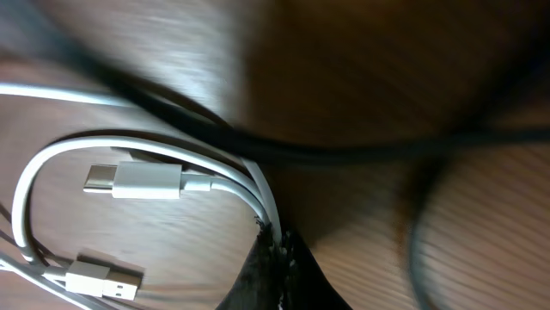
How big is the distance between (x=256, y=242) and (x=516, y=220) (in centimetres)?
8.5

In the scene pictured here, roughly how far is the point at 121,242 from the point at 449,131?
11.3cm

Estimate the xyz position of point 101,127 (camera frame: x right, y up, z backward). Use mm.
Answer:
(-47, 7, -76)

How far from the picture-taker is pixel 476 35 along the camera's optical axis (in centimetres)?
6.0

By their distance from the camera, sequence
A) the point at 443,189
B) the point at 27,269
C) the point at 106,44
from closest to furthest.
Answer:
the point at 106,44, the point at 443,189, the point at 27,269

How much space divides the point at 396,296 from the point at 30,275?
0.495ft

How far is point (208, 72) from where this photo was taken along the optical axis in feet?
0.218

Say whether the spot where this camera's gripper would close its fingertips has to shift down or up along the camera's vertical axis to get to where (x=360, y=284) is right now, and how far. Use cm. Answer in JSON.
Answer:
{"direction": "down", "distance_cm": 1.8}

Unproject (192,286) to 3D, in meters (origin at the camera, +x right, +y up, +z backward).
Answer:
(-0.034, -0.055, -0.116)

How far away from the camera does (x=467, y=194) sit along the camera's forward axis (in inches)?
3.34

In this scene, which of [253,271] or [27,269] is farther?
[27,269]

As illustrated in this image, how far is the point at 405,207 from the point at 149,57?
0.278ft

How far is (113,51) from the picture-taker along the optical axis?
6.4cm

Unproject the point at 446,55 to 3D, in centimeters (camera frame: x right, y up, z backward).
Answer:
(3.9, 2.2, -6.3)

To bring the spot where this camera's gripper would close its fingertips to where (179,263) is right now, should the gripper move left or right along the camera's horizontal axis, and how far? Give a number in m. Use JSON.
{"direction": "left", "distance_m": 0.036}

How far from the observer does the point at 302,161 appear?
0.080m

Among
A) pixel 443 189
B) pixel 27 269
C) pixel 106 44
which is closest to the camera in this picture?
pixel 106 44

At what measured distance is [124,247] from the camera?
103 mm

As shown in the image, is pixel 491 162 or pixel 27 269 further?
pixel 27 269

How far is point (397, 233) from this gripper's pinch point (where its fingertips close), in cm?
4.4

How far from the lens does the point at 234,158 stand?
0.081 meters

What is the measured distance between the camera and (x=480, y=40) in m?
0.061

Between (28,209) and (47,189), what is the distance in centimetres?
1.5

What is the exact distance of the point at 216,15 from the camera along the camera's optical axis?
59mm

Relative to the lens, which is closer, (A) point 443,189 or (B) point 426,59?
(B) point 426,59

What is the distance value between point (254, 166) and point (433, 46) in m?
0.053

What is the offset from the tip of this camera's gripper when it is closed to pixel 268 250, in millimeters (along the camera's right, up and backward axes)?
(-1, 6, 13)
